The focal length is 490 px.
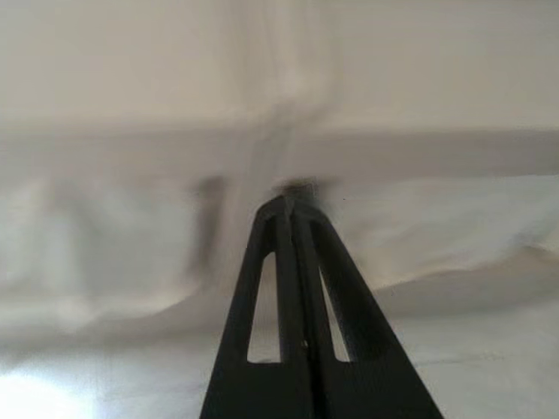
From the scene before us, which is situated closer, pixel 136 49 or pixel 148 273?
pixel 136 49

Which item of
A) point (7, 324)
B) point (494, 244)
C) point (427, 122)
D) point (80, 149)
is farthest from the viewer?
point (494, 244)

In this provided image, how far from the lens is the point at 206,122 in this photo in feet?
1.105

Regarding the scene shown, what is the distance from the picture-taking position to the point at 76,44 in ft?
1.130

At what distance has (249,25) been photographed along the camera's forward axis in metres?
0.352

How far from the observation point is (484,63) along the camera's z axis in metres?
0.415

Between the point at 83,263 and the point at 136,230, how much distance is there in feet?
0.301

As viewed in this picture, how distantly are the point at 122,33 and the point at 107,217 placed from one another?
0.359 m

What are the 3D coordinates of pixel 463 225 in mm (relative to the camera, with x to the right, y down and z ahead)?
(297, 27, 816)

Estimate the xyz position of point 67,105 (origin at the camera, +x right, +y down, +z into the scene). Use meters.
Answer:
(-0.143, -0.070, 0.323)

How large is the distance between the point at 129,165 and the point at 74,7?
12.2 centimetres

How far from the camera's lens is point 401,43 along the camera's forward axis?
40.4cm

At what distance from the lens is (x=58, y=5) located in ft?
1.168

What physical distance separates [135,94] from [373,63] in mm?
184

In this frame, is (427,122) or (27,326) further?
(27,326)

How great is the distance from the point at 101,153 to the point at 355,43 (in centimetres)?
21.3

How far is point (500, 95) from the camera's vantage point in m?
0.405

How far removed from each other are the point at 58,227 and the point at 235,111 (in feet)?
1.327

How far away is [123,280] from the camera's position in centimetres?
73.0

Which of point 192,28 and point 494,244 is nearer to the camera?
point 192,28

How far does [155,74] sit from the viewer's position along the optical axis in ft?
1.134

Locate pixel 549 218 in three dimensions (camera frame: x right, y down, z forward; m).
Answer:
(0.470, 0.017, 0.880)

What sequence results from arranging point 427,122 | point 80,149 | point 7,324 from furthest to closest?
point 7,324, point 427,122, point 80,149
